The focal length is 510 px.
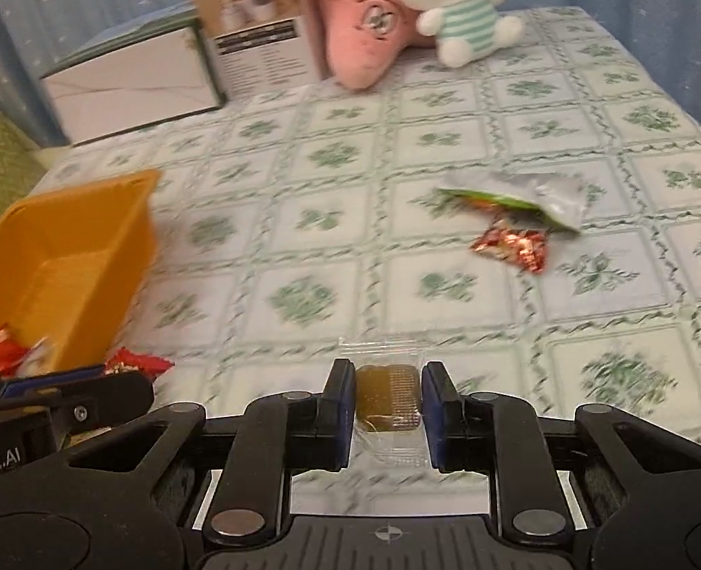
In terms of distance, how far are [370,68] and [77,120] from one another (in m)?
0.45

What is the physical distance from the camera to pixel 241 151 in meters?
0.53

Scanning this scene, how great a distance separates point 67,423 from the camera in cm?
14.1

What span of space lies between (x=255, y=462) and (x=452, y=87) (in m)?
0.53

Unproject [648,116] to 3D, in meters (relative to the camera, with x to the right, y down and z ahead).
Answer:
(0.275, -0.154, 0.403)

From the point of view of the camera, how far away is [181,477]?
0.08 m

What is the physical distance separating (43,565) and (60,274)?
0.49 meters

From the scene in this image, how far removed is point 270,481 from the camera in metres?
0.07

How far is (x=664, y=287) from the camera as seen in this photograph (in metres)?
0.28

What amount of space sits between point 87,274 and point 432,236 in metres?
0.33

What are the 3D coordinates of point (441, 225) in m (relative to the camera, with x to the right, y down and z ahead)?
(0.068, -0.044, 0.378)

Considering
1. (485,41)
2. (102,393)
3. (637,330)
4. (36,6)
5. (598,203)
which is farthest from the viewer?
(36,6)

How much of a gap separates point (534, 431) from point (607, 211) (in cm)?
31.6

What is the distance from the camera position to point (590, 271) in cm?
31.3

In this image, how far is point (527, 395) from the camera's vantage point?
0.874 feet

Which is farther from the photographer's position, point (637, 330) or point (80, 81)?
point (80, 81)

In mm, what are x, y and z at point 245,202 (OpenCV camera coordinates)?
(-96, -74, 462)

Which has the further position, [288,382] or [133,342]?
[133,342]

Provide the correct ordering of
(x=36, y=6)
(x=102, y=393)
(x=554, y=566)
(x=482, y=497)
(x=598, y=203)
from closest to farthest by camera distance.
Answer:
1. (x=554, y=566)
2. (x=102, y=393)
3. (x=482, y=497)
4. (x=598, y=203)
5. (x=36, y=6)

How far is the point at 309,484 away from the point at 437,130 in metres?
0.34

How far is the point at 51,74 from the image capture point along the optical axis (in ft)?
2.02

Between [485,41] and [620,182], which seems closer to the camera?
[620,182]

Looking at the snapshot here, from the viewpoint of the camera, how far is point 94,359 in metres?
0.35
